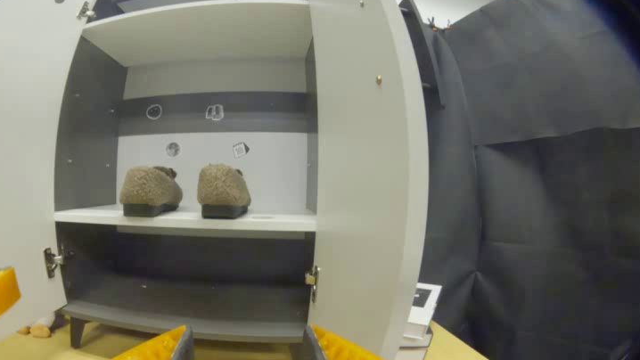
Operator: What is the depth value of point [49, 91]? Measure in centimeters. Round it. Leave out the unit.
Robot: 31
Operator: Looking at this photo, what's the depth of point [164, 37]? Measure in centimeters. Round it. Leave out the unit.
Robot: 53
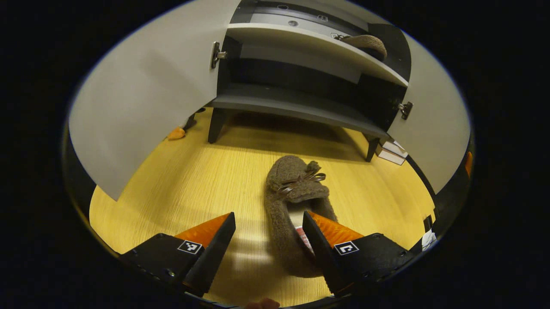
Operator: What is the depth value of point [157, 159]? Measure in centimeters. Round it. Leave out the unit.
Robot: 22
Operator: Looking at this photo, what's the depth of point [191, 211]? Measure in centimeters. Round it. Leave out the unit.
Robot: 17
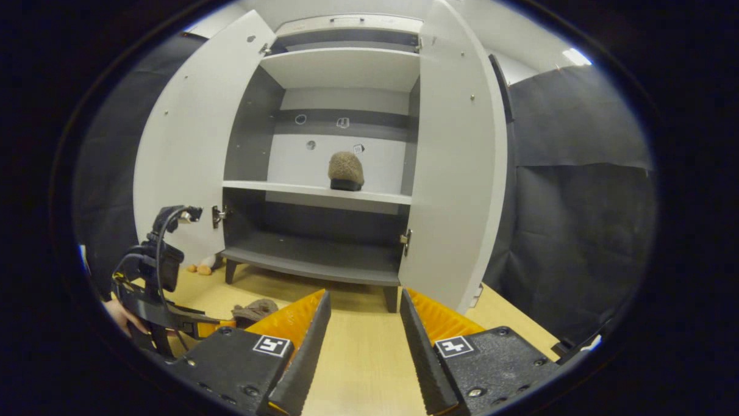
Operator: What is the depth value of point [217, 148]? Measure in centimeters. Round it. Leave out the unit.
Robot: 35
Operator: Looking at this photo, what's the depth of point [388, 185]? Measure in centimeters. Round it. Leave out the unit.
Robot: 66
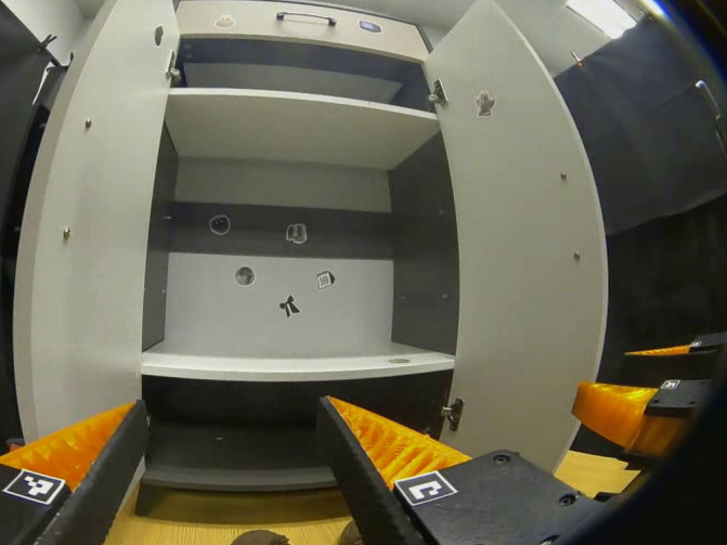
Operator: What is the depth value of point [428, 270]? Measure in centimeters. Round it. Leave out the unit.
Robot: 66
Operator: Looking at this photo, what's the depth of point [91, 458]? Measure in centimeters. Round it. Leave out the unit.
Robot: 8
